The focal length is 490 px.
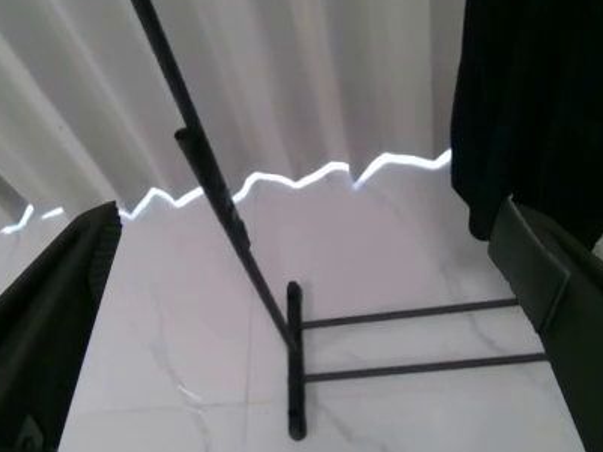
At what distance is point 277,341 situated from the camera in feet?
4.13

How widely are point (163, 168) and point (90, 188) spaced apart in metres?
0.27

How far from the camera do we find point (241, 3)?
108.4cm

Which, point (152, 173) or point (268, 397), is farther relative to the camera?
point (152, 173)

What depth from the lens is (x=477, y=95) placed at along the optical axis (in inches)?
28.71

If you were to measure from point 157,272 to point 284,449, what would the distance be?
641mm

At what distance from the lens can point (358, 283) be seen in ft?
4.34

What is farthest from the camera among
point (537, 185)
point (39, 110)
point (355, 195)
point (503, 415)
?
point (355, 195)

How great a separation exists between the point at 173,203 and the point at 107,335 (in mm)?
466

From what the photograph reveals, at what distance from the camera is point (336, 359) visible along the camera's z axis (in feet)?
3.97

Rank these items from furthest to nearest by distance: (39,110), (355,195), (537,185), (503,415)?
(355,195) > (39,110) > (503,415) > (537,185)

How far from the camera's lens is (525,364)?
1.13 m

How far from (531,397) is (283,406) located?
0.55 metres

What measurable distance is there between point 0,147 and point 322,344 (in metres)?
1.09

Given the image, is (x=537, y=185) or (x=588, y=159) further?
(x=537, y=185)

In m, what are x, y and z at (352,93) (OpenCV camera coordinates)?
(0.131, -0.348, 1.300)

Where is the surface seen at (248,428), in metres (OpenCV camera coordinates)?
(-0.127, 0.484, 1.143)

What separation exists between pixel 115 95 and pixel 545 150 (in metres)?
1.02

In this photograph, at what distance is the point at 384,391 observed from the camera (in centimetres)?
114.2

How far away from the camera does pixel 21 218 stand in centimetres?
166.2

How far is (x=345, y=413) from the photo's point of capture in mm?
1126

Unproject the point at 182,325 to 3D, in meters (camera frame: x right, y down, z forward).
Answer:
(-0.333, 0.278, 1.331)

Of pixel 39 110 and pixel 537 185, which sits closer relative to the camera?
pixel 537 185
